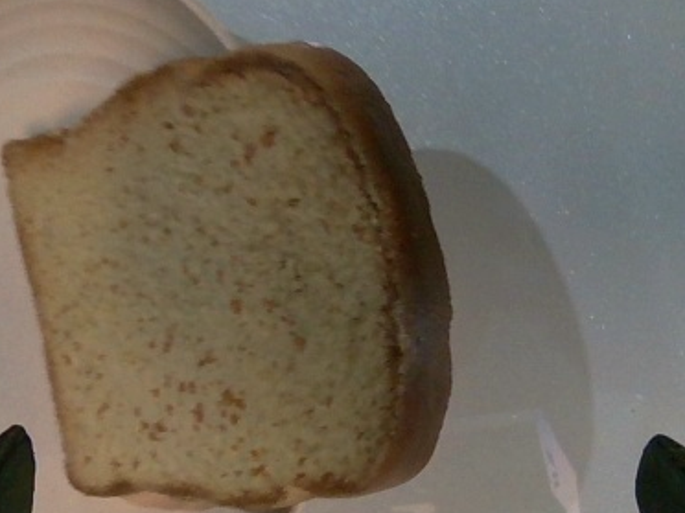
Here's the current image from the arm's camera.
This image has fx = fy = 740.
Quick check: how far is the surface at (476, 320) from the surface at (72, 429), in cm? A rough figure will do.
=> Estimated: 12 centimeters.
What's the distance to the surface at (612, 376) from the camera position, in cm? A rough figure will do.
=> I'd estimate 19 centimeters.
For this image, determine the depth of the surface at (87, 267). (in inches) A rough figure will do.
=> That's 8 inches.
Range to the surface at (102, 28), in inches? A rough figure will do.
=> Estimated at 9 inches.
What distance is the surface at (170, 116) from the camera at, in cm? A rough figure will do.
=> Looks like 17 centimeters.
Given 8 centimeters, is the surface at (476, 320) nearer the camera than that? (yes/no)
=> No.
